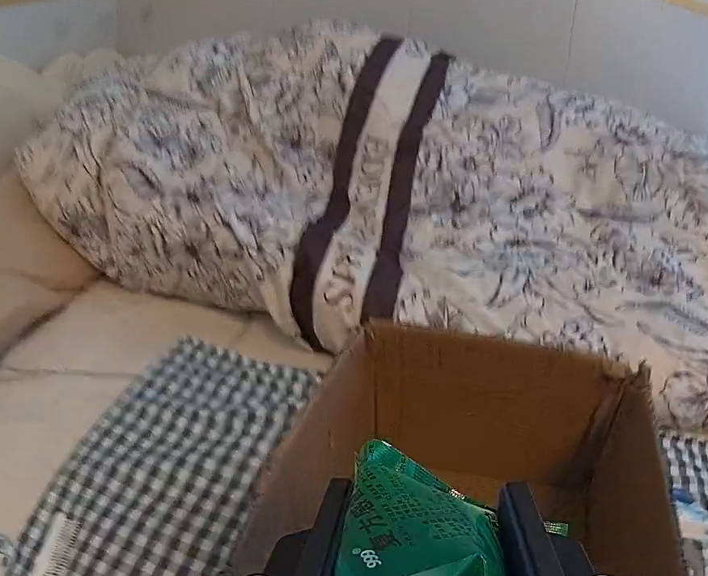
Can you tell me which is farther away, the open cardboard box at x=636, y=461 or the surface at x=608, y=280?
The surface at x=608, y=280.

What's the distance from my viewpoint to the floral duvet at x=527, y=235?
Around 0.665 m.

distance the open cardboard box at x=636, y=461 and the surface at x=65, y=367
Around 0.638 m.

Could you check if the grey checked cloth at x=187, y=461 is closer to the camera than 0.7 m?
Yep.

